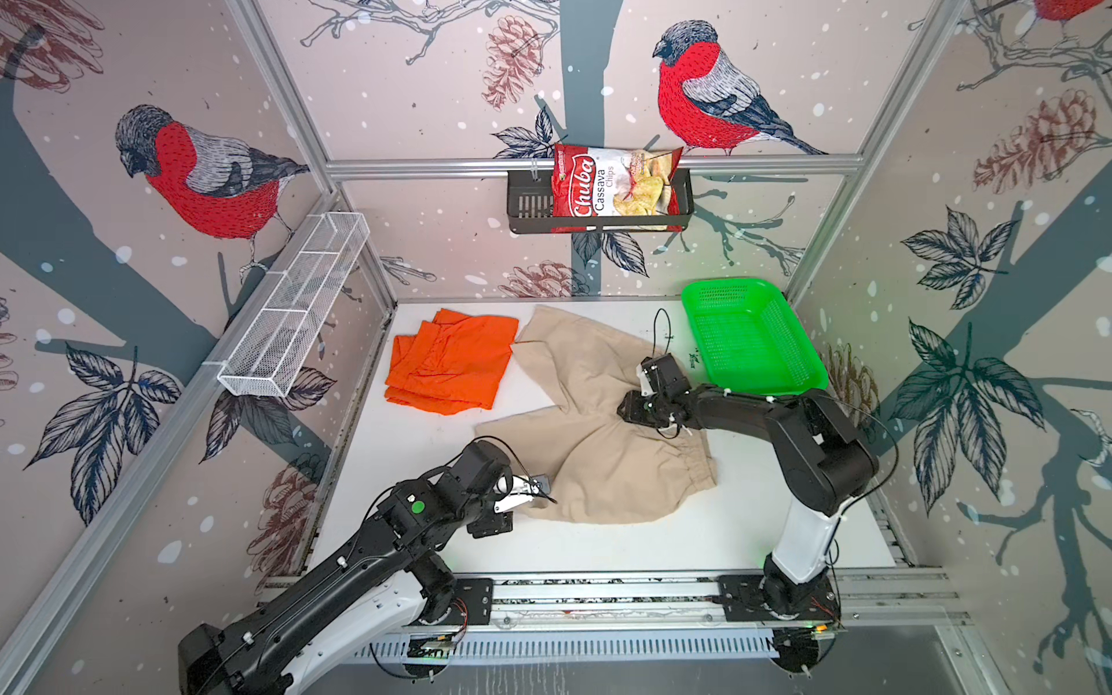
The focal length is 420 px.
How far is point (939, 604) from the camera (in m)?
0.753
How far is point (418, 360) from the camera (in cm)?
106.7
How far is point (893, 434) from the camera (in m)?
0.886
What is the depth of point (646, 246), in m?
1.153
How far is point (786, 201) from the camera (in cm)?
105.1
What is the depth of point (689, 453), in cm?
89.0
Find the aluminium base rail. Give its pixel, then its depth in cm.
(867, 596), 76.4 cm
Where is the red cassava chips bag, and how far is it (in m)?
(595, 189), 0.896 m
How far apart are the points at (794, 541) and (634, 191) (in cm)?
69.1
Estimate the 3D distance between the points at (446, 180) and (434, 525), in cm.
79.6
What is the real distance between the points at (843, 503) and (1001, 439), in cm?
36.1
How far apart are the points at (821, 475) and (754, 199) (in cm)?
76.0
